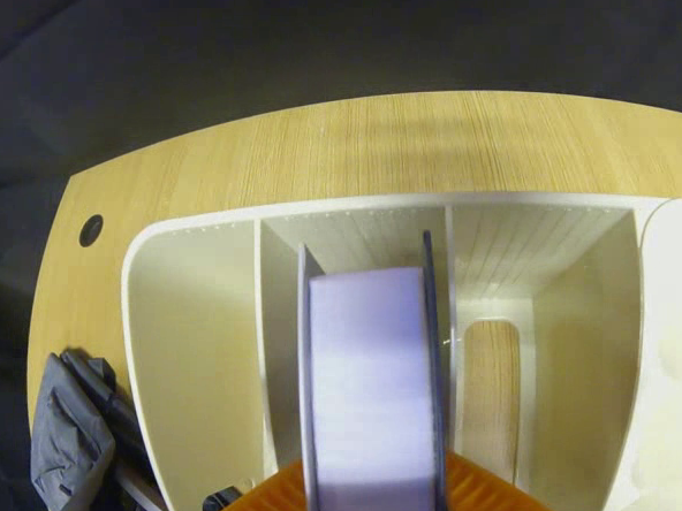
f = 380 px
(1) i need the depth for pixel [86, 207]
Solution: 48.8 centimetres
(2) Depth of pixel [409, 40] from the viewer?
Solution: 29.0 centimetres
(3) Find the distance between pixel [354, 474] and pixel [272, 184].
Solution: 35.0 centimetres
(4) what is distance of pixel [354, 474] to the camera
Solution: 9.0 centimetres
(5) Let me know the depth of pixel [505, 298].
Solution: 26.5 centimetres
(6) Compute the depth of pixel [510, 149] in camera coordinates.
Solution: 33.8 centimetres
